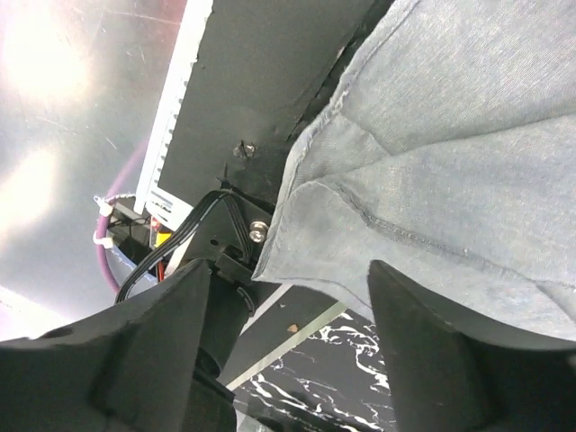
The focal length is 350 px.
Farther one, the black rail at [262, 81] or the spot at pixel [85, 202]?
The spot at pixel [85, 202].

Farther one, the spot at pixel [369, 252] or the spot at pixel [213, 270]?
The spot at pixel [213, 270].

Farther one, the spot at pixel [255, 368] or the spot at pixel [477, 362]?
The spot at pixel [255, 368].

